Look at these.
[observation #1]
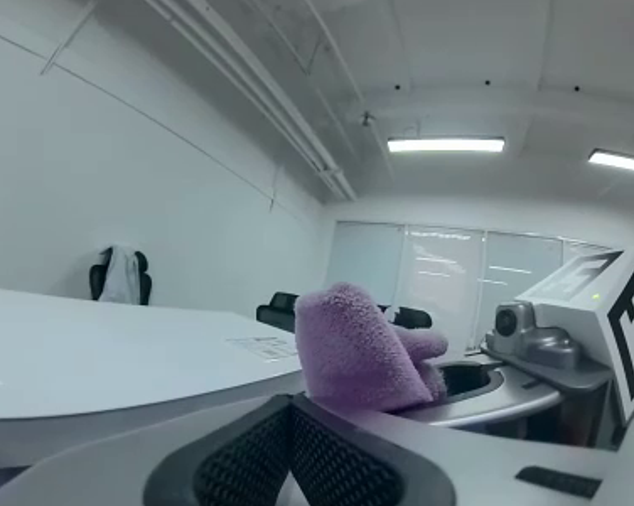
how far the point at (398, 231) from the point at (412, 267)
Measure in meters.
~0.57 m
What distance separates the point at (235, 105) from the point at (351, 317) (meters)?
~2.90 m
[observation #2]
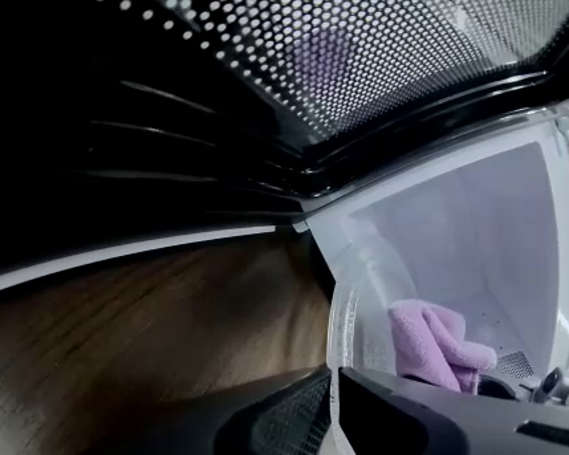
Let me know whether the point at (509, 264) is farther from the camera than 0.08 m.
Yes
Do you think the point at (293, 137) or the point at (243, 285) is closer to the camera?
The point at (293, 137)
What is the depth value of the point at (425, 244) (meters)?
~0.35 m
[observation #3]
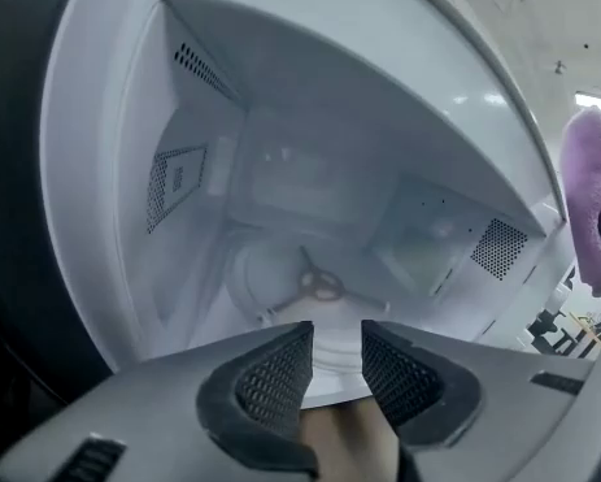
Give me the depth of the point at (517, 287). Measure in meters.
~0.12 m
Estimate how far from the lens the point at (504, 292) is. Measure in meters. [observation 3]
~0.14 m
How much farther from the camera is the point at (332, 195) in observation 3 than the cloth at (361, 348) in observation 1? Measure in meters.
0.24 m
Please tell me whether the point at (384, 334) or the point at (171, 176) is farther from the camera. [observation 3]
The point at (171, 176)
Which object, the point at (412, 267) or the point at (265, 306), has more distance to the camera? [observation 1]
The point at (412, 267)
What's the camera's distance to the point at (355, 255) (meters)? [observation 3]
~0.34 m
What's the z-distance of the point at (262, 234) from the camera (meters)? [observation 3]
~0.32 m
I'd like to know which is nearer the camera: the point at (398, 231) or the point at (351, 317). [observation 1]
The point at (351, 317)
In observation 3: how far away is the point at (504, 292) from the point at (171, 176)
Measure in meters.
~0.33 m
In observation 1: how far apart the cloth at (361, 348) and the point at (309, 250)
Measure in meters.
~3.89 m
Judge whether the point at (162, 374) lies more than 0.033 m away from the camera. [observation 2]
Yes
